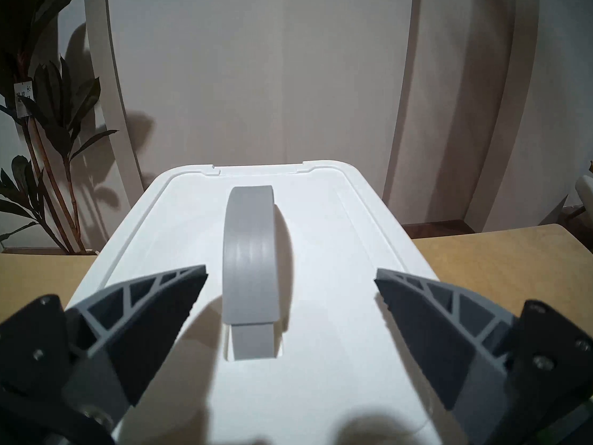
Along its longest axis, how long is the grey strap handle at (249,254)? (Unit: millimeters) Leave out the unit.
89
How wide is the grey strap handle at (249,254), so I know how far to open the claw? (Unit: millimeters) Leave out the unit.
24
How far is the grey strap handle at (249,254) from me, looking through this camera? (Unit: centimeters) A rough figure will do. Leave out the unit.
11
